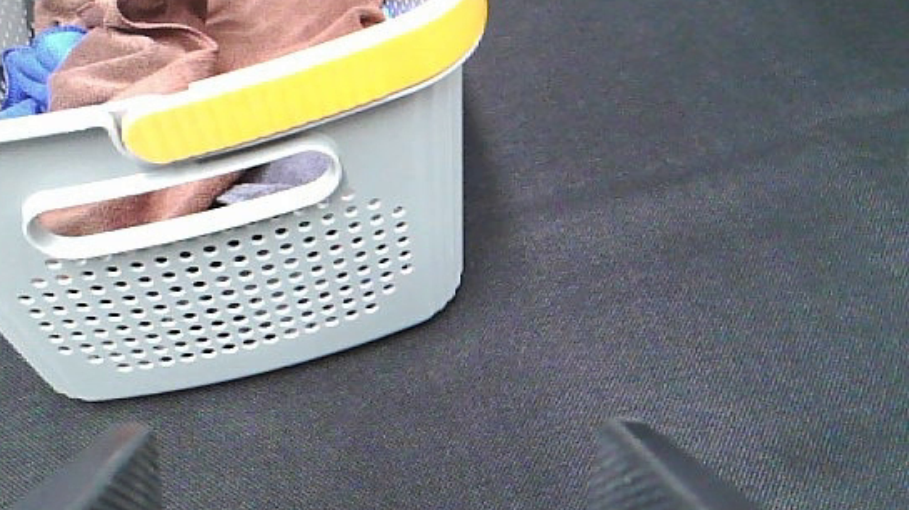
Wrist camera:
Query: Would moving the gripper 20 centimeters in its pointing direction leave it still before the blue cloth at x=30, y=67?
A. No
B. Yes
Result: B. Yes
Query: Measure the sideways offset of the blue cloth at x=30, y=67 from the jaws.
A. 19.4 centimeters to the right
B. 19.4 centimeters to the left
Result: B. 19.4 centimeters to the left
